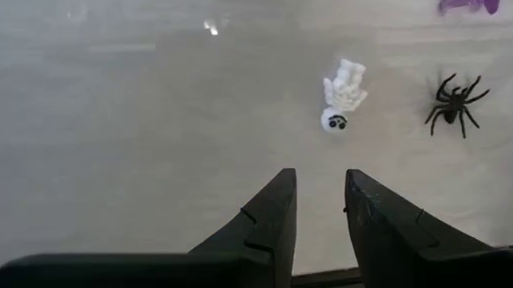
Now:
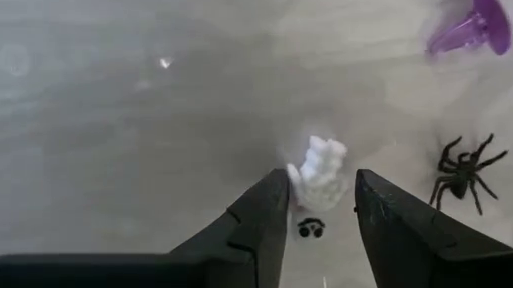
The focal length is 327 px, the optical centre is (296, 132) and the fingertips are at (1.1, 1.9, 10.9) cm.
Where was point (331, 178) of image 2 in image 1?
[354, 88]
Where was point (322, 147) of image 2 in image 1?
[349, 66]
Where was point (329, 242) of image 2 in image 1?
[348, 138]
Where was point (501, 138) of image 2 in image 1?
[486, 80]
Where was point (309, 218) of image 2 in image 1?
[336, 115]
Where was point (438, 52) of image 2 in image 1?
[446, 8]
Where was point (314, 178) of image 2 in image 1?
[342, 87]
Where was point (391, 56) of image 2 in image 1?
[408, 9]
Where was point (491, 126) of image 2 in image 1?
[480, 70]
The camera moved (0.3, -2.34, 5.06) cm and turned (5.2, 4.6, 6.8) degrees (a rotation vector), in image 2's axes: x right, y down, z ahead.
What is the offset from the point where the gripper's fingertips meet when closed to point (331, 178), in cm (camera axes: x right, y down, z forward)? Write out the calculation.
In image 1: (354, 88)
Lens distortion: small
With the camera's turn undone = (354, 88) rotated by (-5.2, -4.6, -6.8) degrees = (323, 113)
Parallax in y = 113 − 178 = -65 px
Pixels from centre = 113 − 132 = -19 px
Depth = (focal length × move down − pixels from centre × move ahead) ÷ parallax = (327 × (-2.34) − (-19) × 5.06) ÷ (-65) = (-765.18 − (-96.14)) ÷ (-65) = -669.04 ÷ (-65) = 10.3 cm
Right of the camera = (x − centre x) × depth ÷ focal length = (331 − 296) × 10.3 ÷ 327 = 1.1 cm
Down from the camera = (y − centre y) × depth ÷ focal length = (178 − 132) × 10.3 ÷ 327 = 1.4 cm
Offset = (right, down, depth) − fingertips = (1.1, 1.4, 10.3) − (1.1, 1.9, 10.9) = (0.0, -0.5, -0.6) cm
Between the fingers? yes
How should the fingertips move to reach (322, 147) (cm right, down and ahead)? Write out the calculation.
In image 1: (349, 66)
Lens distortion: small
With the camera's turn undone = (349, 66) rotated by (-5.2, -4.6, -6.8) degrees = (316, 93)
Parallax in y = 93 − 147 = -54 px
Pixels from centre = 93 − 132 = -39 px
Depth = (focal length × move down − pixels from centre × move ahead) ÷ parallax = (327 × (-2.34) − (-39) × 5.06) ÷ (-54) = (-765.18 − (-197.34)) ÷ (-54) = -567.84 ÷ (-54) = 10.5 cm
Right of the camera = (x − centre x) × depth ÷ focal length = (322 − 296) × 10.5 ÷ 327 = 0.8 cm
Down from the camera = (y − centre y) × depth ÷ focal length = (147 − 132) × 10.5 ÷ 327 = 0.5 cm
Offset = (right, down, depth) − fingertips = (0.8, 0.5, 10.5) − (1.1, 1.9, 10.9) = (-0.3, -1.4, -0.4) cm
Between the fingers? maybe
